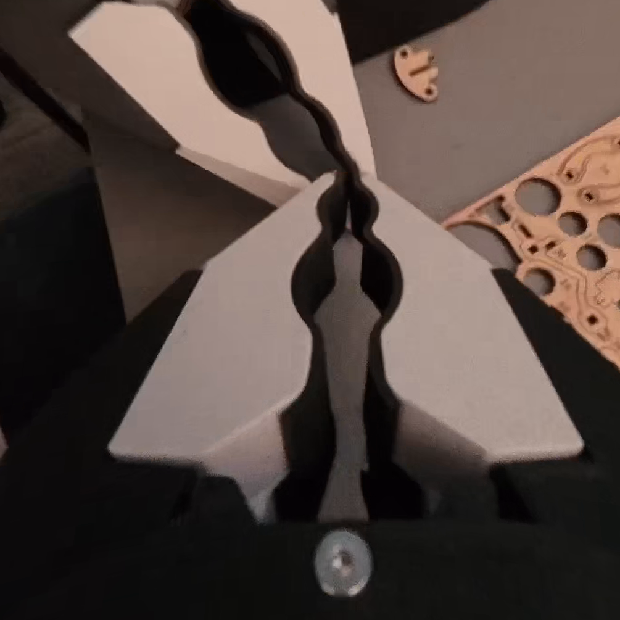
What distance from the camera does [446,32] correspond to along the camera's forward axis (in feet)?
0.65

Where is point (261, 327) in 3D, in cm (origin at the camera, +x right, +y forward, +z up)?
(-0.8, 8.6, -0.2)

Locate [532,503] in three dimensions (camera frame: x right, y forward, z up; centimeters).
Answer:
(2.7, 6.2, -2.2)

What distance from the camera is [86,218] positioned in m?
0.36

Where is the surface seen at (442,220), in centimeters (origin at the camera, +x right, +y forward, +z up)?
(5.0, 17.8, 3.4)

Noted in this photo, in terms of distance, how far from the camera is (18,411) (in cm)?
33.7

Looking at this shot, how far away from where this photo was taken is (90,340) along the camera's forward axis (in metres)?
0.34

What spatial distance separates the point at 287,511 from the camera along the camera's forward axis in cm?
16.6

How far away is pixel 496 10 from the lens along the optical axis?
0.20m

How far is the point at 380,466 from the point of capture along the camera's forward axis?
163 millimetres

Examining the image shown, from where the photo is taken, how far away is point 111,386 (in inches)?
3.12

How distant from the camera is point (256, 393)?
0.08 metres

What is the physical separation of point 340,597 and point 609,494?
3.4 cm
